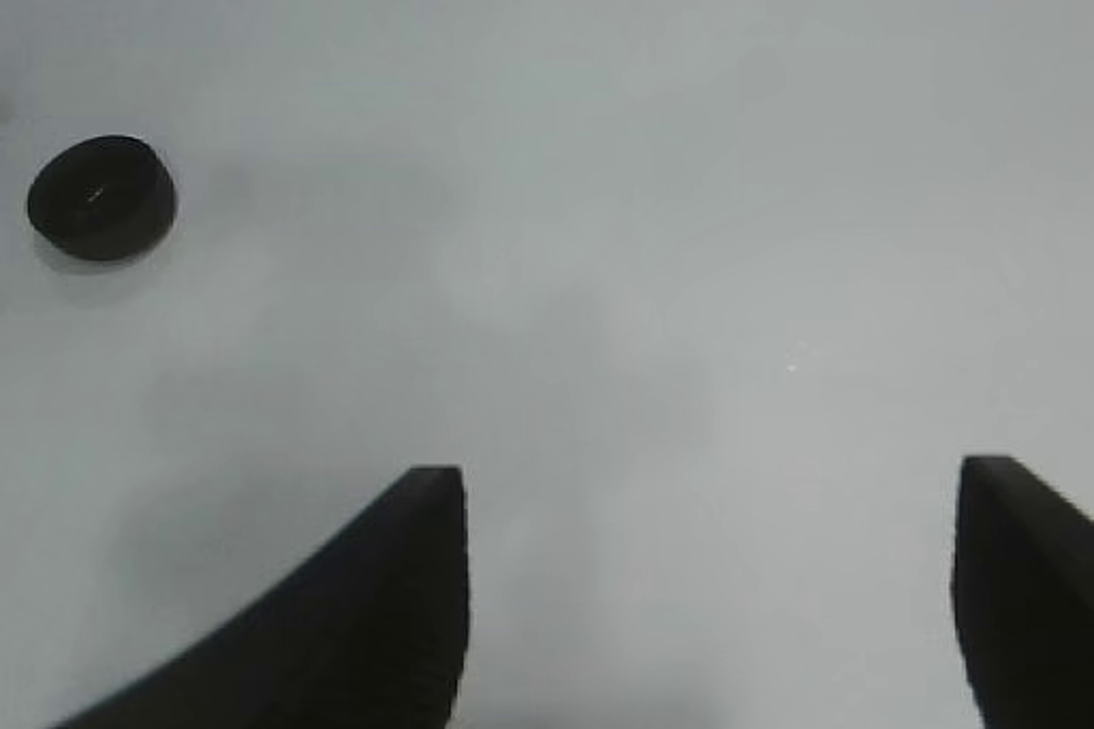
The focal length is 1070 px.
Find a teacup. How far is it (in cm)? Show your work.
Pixel: (99, 195)
Endpoints: (73, 145), (131, 260)
Apparent size = sqrt((131 - 73)^2 + (260 - 145)^2) = 129 px
Actual size ≈ 4.8 cm
Depth = focal length * actual size / apparent size = 1070 * 4.8 / 129 = 39.8 cm
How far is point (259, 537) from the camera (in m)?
0.345
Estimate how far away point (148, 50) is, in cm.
46.1
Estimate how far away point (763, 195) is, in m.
0.416
